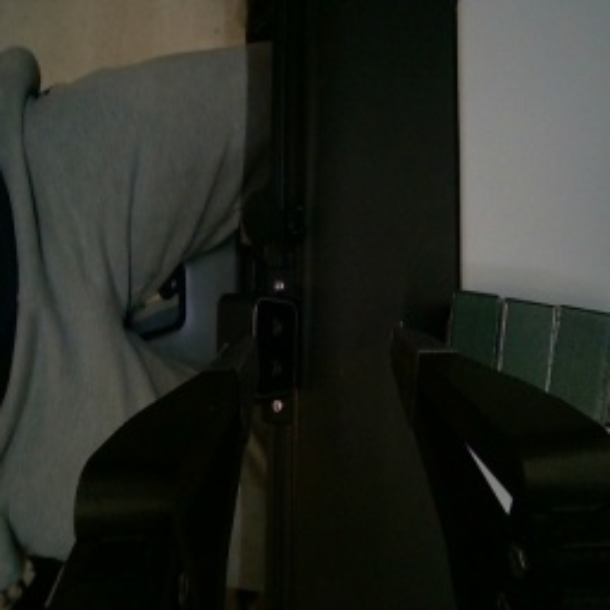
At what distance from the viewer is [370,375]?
23.1 centimetres

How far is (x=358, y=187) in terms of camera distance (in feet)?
0.781

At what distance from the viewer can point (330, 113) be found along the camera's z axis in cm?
24.6

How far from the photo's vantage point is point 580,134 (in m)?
0.209

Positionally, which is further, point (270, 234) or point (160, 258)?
point (160, 258)

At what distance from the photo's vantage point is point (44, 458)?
380 millimetres

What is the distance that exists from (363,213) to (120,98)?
13.33 inches

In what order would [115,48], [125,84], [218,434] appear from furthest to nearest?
[115,48] → [125,84] → [218,434]

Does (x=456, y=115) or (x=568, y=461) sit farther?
(x=456, y=115)

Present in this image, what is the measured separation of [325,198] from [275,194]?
0.035 m

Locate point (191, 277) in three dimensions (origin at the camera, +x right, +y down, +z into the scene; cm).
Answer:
(-15.6, -2.9, 50.4)

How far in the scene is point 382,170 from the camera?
0.235 metres

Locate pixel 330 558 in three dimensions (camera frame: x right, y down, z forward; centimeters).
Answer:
(1.4, 11.9, 23.3)

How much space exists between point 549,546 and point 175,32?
3.187 feet

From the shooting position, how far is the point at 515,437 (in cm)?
7.5

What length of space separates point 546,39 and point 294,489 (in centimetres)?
25.5

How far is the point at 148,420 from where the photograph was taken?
86mm

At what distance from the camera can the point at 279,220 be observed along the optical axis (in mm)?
232

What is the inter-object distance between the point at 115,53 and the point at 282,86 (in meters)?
0.827

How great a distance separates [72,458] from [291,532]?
0.276m

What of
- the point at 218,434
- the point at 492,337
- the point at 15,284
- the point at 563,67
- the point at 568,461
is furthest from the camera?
the point at 15,284

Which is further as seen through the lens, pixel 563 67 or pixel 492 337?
pixel 563 67

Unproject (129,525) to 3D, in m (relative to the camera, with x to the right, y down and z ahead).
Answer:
(-0.033, 0.031, 0.069)
